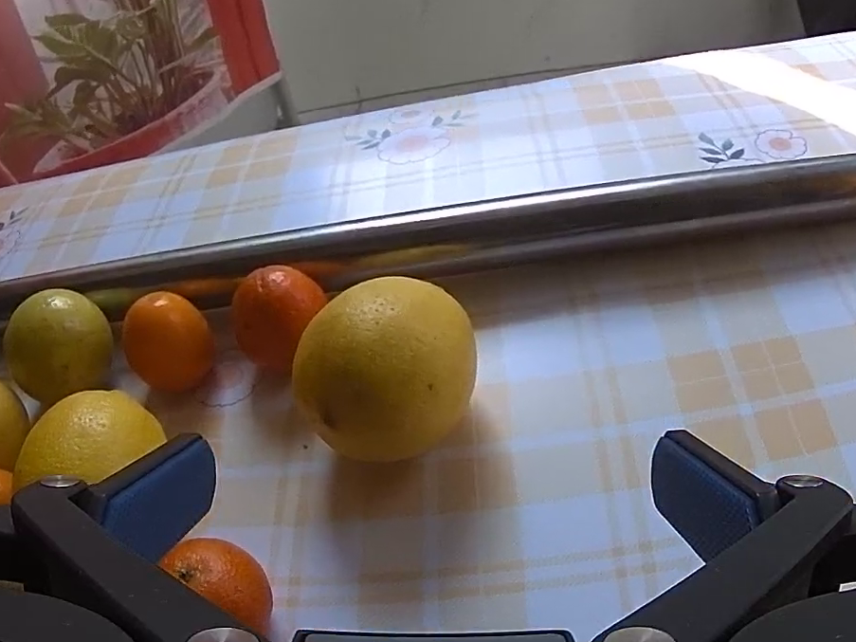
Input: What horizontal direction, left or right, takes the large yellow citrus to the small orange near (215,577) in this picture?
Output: left
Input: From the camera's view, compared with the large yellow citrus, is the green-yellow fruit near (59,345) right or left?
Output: left
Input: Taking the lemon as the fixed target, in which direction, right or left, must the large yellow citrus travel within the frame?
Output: left
